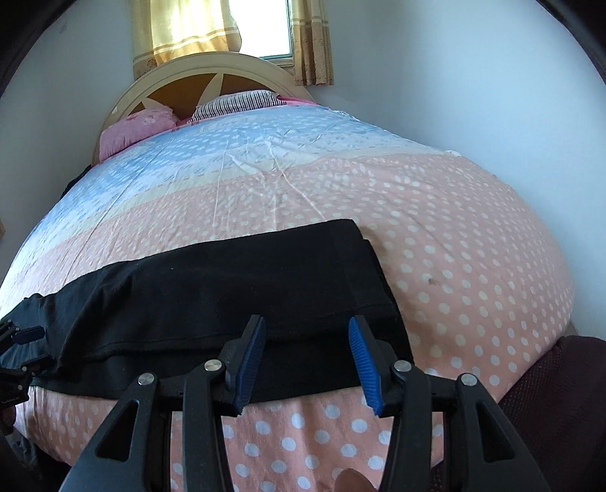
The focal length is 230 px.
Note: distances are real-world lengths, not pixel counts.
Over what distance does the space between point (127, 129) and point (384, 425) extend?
1.73 metres

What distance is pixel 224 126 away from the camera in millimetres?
835

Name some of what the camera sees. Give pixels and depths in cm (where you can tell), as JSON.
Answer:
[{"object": "pants", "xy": [227, 287], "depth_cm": 17.2}, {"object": "rounded headboard", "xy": [197, 79], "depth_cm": 119.4}, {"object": "curtained window", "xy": [227, 27]}]

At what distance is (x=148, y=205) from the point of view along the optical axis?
369 millimetres

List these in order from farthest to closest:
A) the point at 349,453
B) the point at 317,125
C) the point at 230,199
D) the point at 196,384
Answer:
the point at 317,125, the point at 230,199, the point at 349,453, the point at 196,384

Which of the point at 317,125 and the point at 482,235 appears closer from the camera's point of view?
the point at 482,235

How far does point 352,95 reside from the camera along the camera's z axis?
1.61 m

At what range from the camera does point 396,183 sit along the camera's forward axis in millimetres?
311

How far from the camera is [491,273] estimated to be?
188mm

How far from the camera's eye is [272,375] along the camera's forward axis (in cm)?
14.4

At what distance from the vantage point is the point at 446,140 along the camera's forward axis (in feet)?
3.62

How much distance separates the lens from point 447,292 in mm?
180

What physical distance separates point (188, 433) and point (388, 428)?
13.5 centimetres

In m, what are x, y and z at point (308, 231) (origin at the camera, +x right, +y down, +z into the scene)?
(0.003, -0.027, 0.217)

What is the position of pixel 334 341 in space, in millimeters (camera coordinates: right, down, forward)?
(20, 54, 150)

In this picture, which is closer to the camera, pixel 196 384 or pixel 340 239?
pixel 196 384

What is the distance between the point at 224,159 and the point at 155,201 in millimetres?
203

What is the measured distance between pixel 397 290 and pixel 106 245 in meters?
0.43
